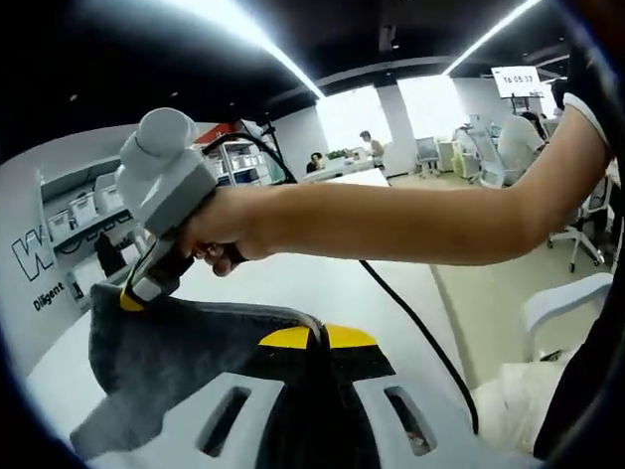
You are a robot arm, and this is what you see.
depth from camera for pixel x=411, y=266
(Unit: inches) 10.4 inches.
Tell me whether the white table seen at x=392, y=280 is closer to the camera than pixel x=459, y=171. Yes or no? Yes.
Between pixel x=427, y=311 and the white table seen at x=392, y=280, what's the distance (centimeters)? 7.4 centimeters.
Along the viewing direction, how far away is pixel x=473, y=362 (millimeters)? 106 millimeters.
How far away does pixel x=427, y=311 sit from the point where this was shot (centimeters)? 18.2 centimeters.
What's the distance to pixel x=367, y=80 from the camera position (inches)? 167.1 inches.
